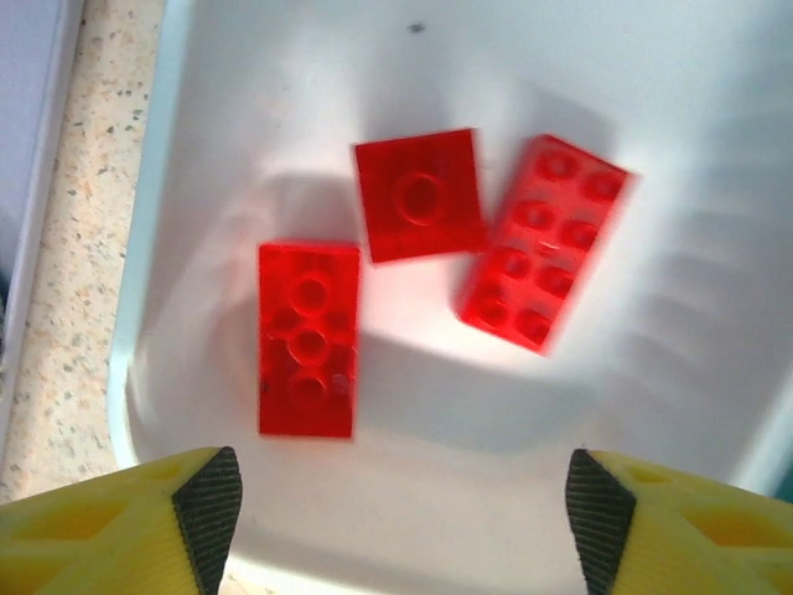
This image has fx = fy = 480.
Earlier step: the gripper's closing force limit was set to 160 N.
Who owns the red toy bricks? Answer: The photo can't tell.
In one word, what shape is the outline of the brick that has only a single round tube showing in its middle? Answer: Square
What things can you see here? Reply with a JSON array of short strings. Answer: ["red toy bricks", "white container", "yellow gripper fingers with dark ridged pads", "speckled surface"]
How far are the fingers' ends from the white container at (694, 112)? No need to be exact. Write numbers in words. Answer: Fifteen centimetres
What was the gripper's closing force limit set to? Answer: The closing force limit was set to 160 N.
